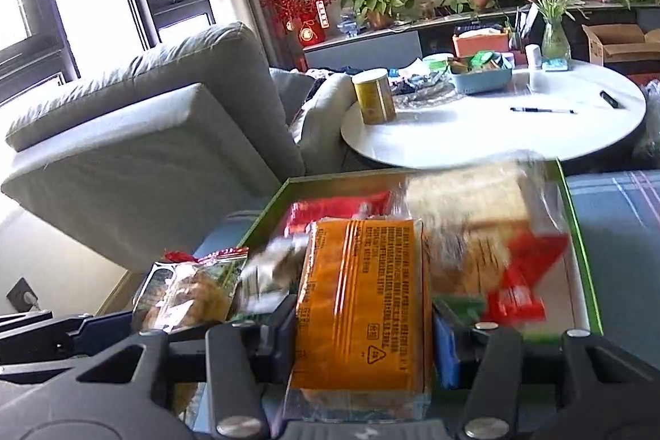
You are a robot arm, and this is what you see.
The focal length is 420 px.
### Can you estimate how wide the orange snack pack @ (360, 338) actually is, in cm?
4 centimetres

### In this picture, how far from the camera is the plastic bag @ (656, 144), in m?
0.67 metres

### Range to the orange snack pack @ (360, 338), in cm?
11 centimetres

